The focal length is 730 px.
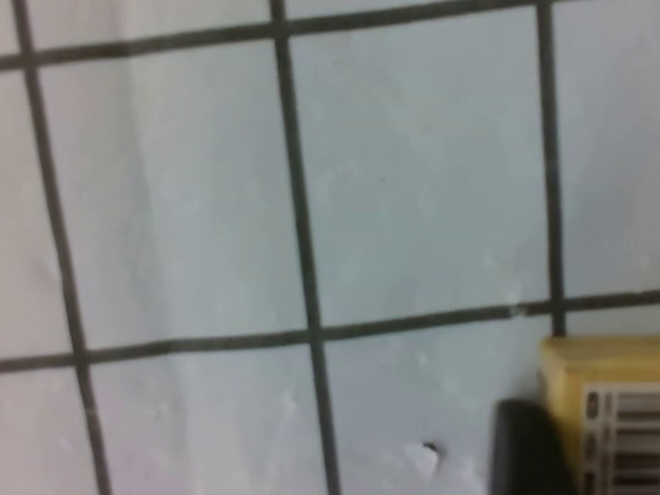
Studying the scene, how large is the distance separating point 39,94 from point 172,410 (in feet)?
0.195

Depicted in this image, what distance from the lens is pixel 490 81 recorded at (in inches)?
4.79

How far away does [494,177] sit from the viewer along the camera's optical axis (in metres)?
0.124

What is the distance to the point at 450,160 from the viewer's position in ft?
0.407

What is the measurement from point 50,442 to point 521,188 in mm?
96

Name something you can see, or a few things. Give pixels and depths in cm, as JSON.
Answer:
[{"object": "eraser", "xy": [625, 437], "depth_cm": 11.3}]

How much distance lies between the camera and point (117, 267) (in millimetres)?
130

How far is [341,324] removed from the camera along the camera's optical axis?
13.0 centimetres

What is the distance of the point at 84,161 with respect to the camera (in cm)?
12.8

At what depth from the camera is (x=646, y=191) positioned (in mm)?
123

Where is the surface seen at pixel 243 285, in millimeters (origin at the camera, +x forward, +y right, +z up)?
(130, -15, -7)

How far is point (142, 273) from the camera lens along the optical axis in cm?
13.0

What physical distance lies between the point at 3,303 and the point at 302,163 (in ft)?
0.193

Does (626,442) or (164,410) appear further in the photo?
(164,410)

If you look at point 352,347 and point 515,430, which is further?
point 352,347

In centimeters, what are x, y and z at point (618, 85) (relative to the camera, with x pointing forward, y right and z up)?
(12.1, 4.7, 2.7)

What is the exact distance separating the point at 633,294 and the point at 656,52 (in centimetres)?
4.0
